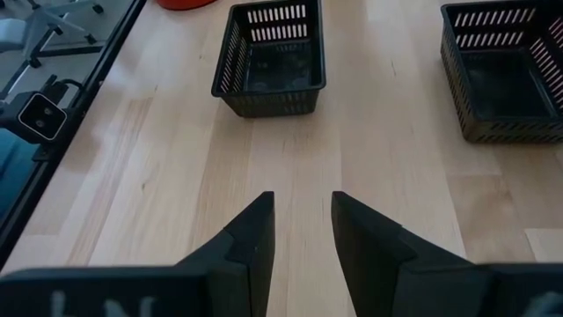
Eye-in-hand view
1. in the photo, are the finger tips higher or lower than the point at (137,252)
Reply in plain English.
The finger tips are higher in the photo.
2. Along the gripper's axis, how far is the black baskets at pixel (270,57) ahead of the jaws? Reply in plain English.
The along-axis distance from the fingertips to the black baskets at pixel (270,57) works out to 0.290 m.
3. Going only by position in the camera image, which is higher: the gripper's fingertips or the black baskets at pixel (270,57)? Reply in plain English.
The black baskets at pixel (270,57) is higher in the camera image.
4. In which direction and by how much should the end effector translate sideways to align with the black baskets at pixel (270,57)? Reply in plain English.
The left/right displacement of the black baskets at pixel (270,57) relative to the tool tip is 0.027 m to the left.
